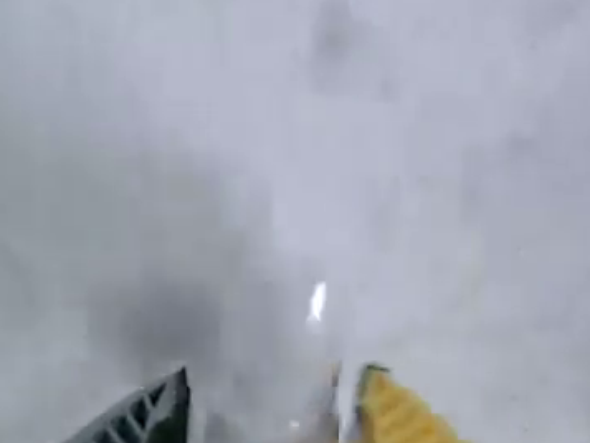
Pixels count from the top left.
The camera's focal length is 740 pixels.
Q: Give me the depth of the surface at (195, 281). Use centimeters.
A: 14.6 centimeters
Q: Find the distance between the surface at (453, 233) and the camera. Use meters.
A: 0.148 meters
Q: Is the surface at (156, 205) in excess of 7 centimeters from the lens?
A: Yes
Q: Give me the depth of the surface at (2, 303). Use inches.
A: 5.7 inches
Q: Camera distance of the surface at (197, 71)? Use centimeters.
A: 14.5 centimeters
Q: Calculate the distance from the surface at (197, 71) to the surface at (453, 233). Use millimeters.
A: 58 millimeters
